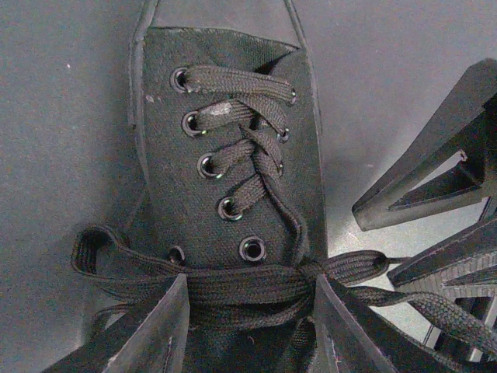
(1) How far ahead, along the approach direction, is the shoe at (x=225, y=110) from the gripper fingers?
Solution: Estimated 3.8 centimeters.
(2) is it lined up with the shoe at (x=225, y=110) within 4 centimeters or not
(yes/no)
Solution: no
